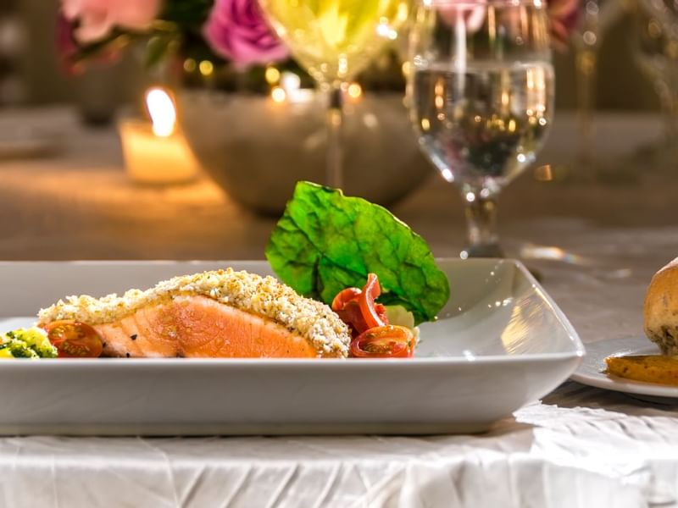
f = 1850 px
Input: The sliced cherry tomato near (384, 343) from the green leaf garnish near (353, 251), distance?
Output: 9.7 cm
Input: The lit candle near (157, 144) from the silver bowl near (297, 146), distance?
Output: 31.4 cm
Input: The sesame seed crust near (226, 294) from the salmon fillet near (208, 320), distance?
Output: 1.5 cm
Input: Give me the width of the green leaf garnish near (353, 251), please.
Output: 5.1 cm
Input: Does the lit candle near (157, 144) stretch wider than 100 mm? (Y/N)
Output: N
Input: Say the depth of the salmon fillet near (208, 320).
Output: 76.9 cm
